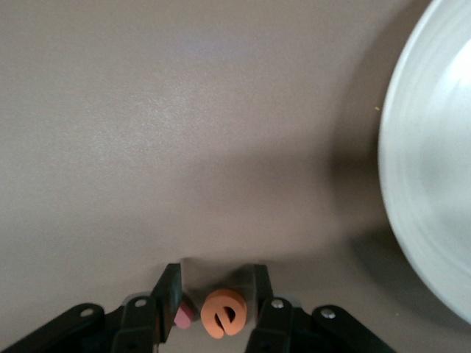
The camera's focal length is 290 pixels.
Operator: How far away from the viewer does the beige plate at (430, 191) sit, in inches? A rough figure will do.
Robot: 6 inches
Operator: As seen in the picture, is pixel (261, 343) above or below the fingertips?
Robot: below
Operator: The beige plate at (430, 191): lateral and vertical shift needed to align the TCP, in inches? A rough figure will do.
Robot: 4 inches to the right; 2 inches up
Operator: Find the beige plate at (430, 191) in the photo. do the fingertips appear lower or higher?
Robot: lower
